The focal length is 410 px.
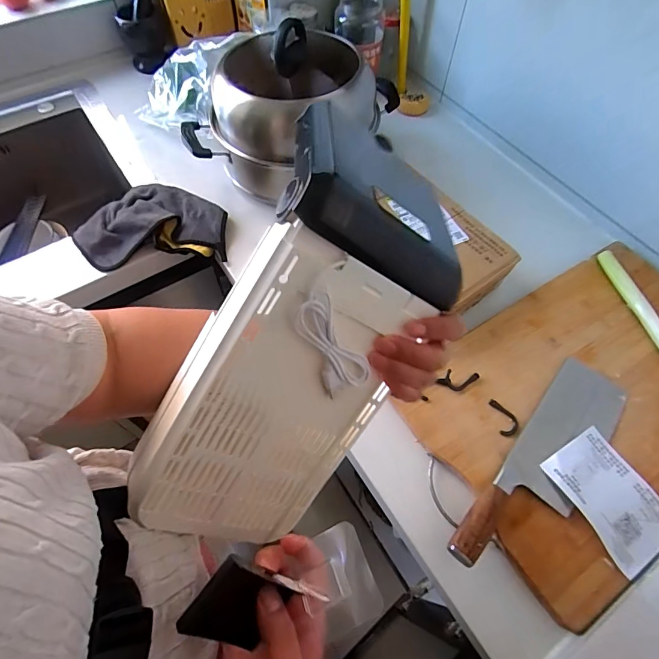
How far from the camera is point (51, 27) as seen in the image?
88.9cm

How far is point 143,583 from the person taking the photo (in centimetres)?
26.0

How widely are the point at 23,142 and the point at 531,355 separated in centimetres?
109.7

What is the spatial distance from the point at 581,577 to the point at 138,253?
736 millimetres

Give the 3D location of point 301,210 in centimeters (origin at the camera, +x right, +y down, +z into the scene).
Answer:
(-1.7, -7.2, 24.6)

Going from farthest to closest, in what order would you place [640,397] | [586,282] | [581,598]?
[586,282], [640,397], [581,598]

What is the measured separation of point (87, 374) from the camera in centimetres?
27.8

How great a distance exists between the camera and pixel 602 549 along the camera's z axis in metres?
0.46

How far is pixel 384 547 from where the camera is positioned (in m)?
1.03

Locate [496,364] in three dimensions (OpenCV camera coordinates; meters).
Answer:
(0.233, 0.048, 0.573)

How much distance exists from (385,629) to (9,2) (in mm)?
1575

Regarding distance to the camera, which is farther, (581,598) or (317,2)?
(317,2)

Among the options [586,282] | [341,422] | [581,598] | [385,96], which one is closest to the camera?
[341,422]

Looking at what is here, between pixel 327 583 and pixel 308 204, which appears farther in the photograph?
pixel 327 583

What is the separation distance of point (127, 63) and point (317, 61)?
597 mm

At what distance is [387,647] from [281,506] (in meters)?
0.82

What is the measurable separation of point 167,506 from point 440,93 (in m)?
0.95

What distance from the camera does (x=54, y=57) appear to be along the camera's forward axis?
0.92m

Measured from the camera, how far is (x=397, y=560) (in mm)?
1011

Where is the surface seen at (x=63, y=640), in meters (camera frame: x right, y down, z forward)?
(-0.107, 0.126, 0.165)

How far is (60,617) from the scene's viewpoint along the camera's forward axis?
165mm

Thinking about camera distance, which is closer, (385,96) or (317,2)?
(385,96)

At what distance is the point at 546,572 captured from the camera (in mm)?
442
